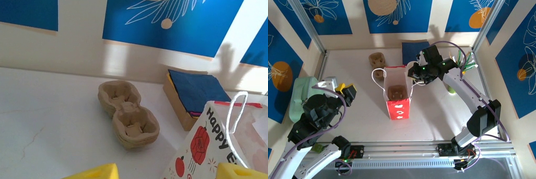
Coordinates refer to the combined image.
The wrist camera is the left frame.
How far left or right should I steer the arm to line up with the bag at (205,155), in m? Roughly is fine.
right by 0.06 m
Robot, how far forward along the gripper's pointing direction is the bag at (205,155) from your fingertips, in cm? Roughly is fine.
17 cm
